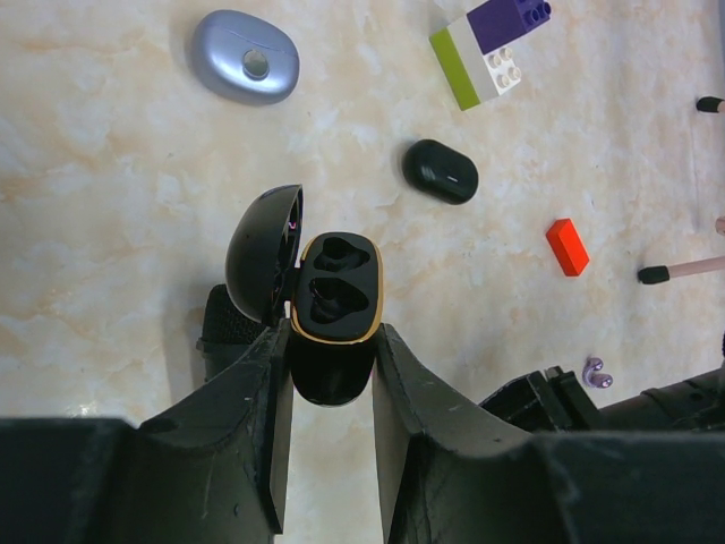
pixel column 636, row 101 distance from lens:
57.9 cm
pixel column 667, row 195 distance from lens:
61.3 cm
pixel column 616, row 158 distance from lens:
54.7 cm
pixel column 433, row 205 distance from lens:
38.4 cm
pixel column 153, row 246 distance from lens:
26.0 cm
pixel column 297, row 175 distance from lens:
31.5 cm
